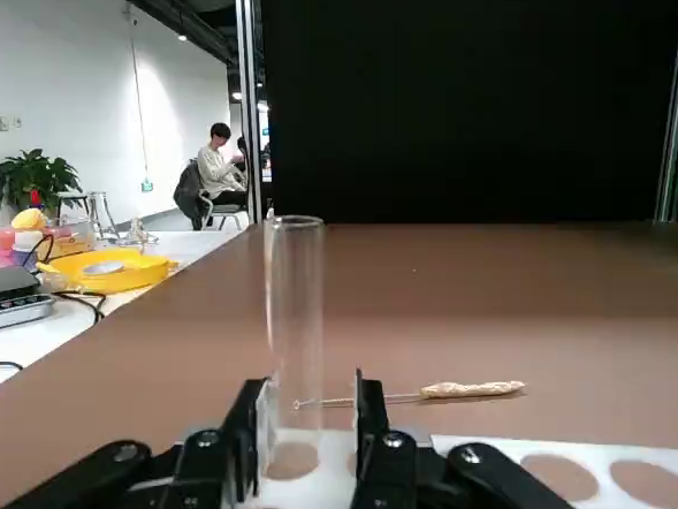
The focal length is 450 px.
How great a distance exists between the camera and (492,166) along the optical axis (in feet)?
4.047

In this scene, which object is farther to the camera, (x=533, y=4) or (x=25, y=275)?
(x=533, y=4)

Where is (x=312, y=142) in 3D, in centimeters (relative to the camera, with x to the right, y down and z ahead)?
(-7.5, -31.7, 126.4)

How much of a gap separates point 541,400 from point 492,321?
17.3cm

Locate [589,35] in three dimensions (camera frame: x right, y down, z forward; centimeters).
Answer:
(64.3, -56.3, 113.9)

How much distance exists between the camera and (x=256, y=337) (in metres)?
0.500

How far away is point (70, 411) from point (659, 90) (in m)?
1.429

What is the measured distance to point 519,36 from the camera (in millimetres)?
1153

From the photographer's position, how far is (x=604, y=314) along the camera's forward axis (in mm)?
541

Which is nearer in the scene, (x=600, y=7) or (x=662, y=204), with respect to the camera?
(x=600, y=7)

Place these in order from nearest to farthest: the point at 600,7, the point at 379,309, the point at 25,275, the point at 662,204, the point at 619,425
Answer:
1. the point at 619,425
2. the point at 379,309
3. the point at 25,275
4. the point at 600,7
5. the point at 662,204

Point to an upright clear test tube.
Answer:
(296, 309)

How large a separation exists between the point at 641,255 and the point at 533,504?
3.030 feet

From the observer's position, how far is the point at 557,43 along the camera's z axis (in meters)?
1.149

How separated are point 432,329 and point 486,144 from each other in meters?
0.862

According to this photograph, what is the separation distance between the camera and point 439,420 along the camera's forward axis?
337mm

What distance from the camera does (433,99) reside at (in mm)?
1206

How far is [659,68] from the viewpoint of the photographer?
1.143m
